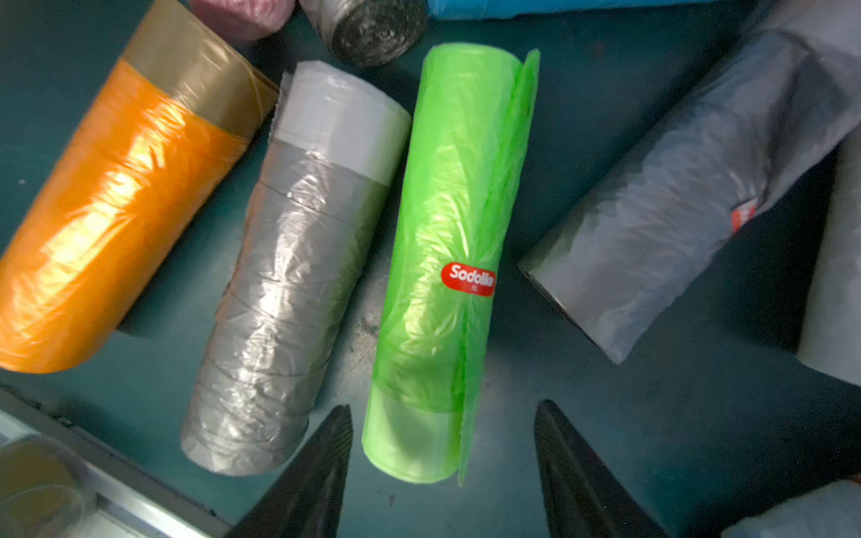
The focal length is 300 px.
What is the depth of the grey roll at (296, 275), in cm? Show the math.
Real span ≈ 14.3 cm
Opposite edges: (238, 475), (354, 77)
Apparent span = √((354 - 238)² + (475 - 77)²) = 415 px
Distance from the camera = focal length × real span / apparent span = 300 × 14.3 / 415 = 10.3 cm
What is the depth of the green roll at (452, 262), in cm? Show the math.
Real span ≈ 3.9 cm
Opposite edges: (393, 252), (496, 270)
Apparent span = √((496 - 393)² + (270 - 252)²) = 105 px
Distance from the camera = focal length × real span / apparent span = 300 × 3.9 / 105 = 11.1 cm
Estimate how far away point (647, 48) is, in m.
0.14
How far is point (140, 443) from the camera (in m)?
0.16
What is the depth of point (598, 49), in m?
0.14
